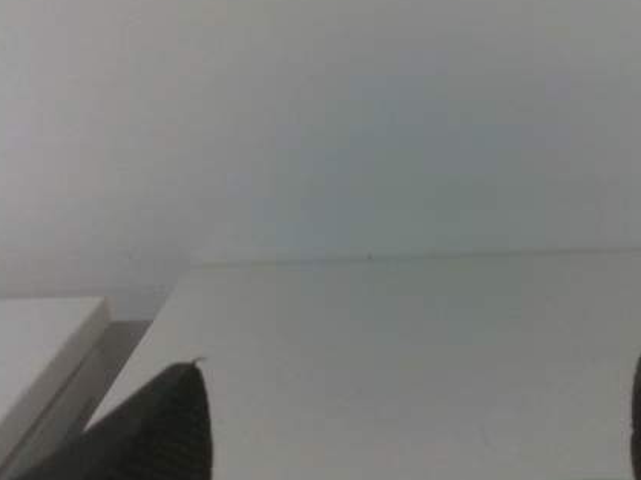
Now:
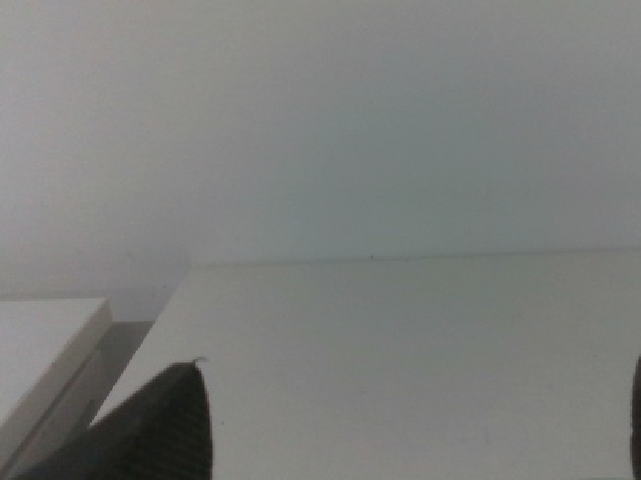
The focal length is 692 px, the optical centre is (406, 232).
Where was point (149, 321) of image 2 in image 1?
[147, 320]
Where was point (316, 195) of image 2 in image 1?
[316, 194]
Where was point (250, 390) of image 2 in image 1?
[249, 389]
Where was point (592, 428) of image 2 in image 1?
[592, 428]
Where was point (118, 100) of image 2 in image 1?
[118, 98]
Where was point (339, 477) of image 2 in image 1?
[339, 477]
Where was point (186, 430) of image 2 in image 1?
on the gripper
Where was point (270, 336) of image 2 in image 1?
[269, 335]
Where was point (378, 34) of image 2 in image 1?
[378, 33]
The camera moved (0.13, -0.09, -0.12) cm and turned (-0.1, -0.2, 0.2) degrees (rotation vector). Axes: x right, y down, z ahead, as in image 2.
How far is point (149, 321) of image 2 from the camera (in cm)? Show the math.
Match in image 1: (147, 320)
Lens distortion: small
Corrected for the turn = (147, 320) rotated by (0.1, 0.2, -0.2) degrees = (150, 320)
Shift in x = 150 - 149 = 1 px, too small to triangulate
Depth by eye ≈ 68.6 cm
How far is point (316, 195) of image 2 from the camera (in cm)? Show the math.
Match in image 1: (316, 194)
Lens distortion: small
Corrected for the turn = (316, 194) rotated by (0.1, 0.2, -0.2) degrees = (318, 193)
Shift in x = 318 - 316 = 2 px, too small to triangulate
Depth by eye ≈ 63.7 cm
